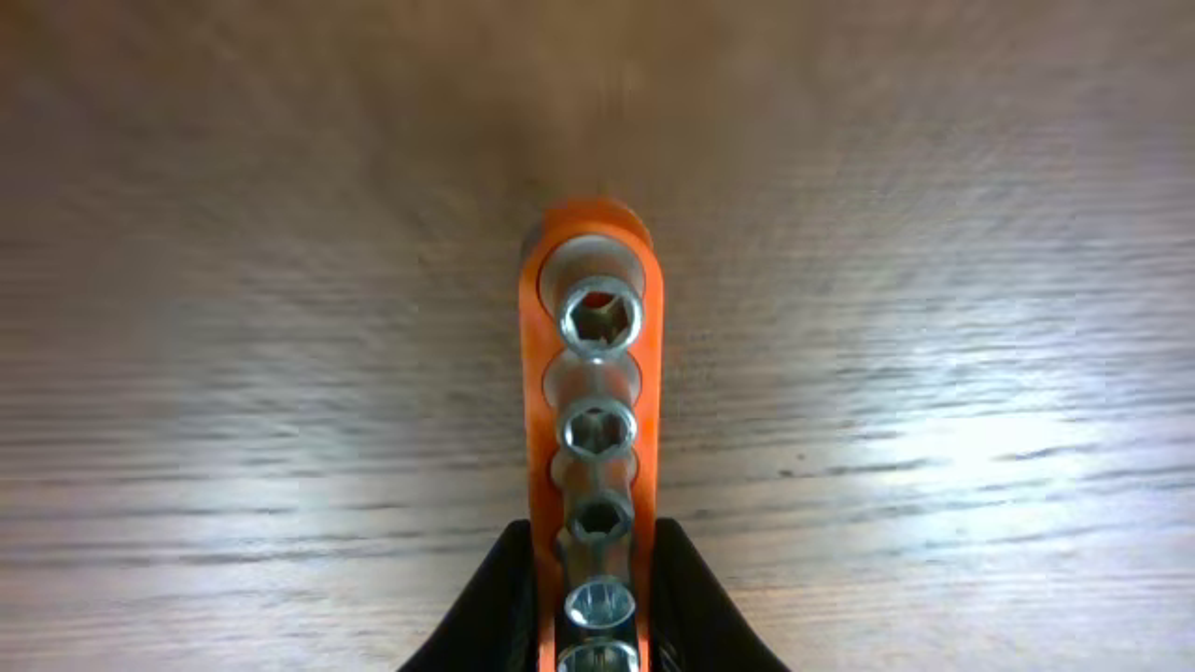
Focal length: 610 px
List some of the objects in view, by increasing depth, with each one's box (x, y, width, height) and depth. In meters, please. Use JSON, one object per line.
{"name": "silver metal socket", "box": [540, 235, 106, 125], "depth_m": 0.066}
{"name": "silver metal socket", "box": [556, 398, 83, 65], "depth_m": 0.071}
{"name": "silver metal socket", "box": [566, 491, 69, 56], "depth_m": 0.074}
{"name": "silver metal socket", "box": [564, 577, 73, 54], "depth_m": 0.075}

